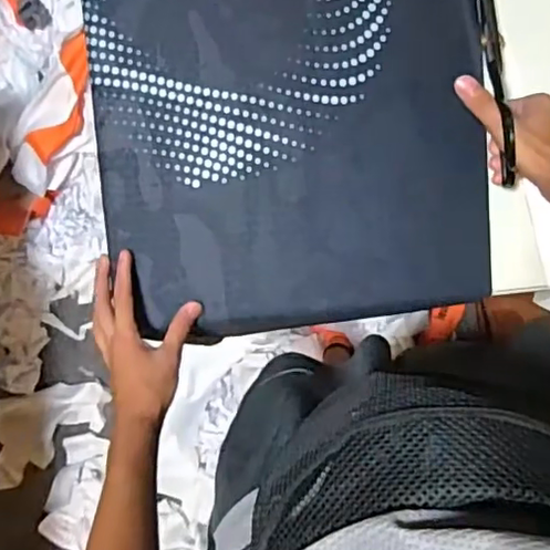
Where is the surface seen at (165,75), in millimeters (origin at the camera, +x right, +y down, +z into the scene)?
(-107, -196, 609)

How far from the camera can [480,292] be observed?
23.52 inches

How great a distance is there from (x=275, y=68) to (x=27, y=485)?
4.146 feet

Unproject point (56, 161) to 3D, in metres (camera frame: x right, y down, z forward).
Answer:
(-0.432, -0.233, 1.280)

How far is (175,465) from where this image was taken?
142.5cm

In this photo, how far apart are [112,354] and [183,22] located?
0.320m

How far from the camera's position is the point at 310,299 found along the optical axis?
612 millimetres

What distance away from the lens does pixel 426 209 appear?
1.936 ft

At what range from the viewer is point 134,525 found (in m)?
0.503

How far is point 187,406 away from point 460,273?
94.6cm

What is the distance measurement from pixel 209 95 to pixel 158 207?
120 millimetres

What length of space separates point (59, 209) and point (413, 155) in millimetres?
945

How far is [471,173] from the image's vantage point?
579mm

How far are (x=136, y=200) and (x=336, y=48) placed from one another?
24.5cm

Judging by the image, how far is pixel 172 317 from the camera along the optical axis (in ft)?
2.063

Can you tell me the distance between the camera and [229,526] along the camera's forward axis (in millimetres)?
515

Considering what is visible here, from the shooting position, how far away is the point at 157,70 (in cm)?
60.9

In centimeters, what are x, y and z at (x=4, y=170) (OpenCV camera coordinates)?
(-53.7, -21.4, 129.3)
